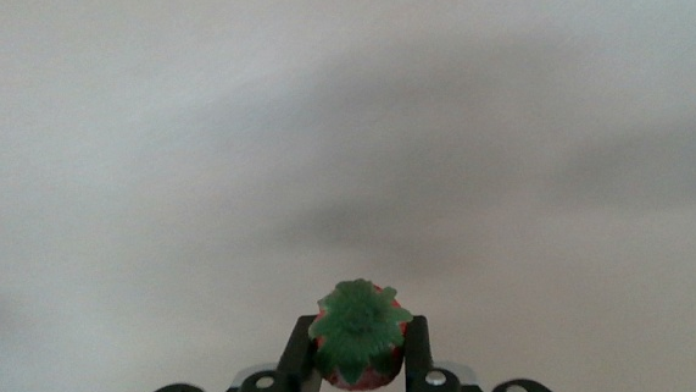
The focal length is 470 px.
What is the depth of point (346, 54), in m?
0.26
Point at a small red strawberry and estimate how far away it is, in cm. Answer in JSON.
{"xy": [358, 327], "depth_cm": 14.7}
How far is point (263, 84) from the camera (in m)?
0.28
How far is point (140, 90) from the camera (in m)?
0.31
